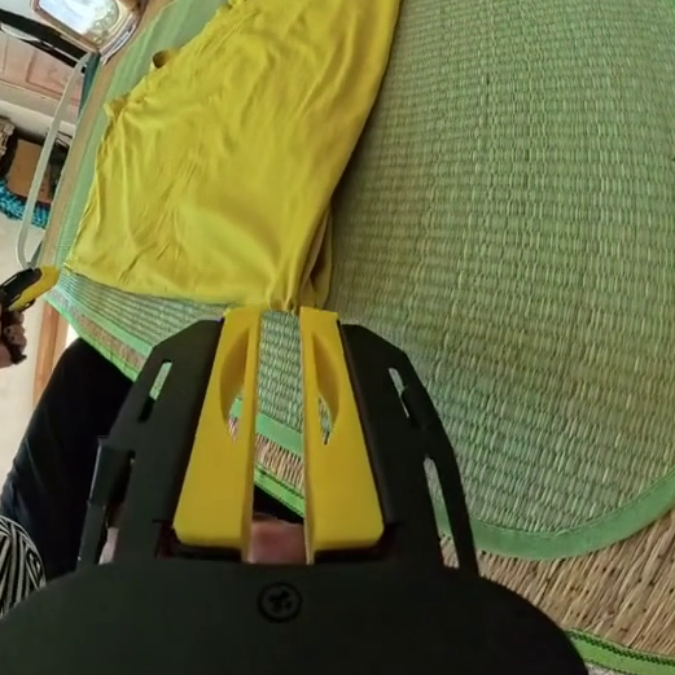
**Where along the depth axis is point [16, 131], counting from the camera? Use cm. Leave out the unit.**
167.2

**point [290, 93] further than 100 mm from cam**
Yes

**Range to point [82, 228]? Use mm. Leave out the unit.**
608

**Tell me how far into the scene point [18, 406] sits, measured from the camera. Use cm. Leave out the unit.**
267.6

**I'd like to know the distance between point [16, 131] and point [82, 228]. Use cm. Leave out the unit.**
242.5

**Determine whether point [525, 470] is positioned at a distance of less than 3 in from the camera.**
No

